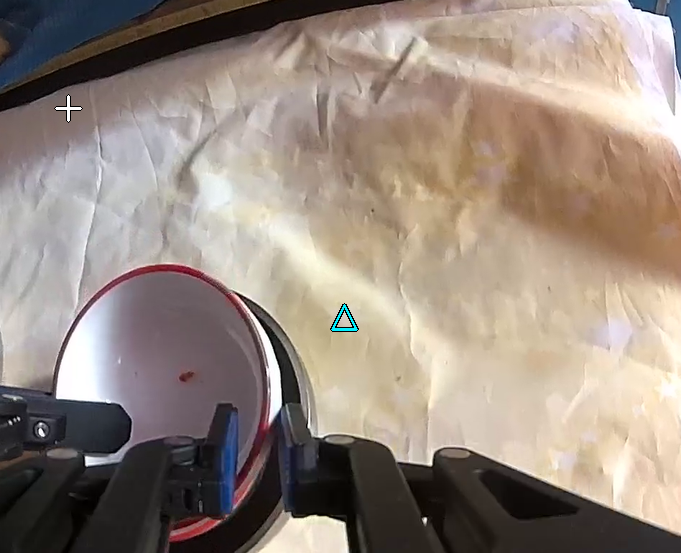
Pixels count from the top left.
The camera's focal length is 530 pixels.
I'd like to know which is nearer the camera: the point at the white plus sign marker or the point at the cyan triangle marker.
the point at the cyan triangle marker

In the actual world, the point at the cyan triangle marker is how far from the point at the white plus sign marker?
about 10.7 inches

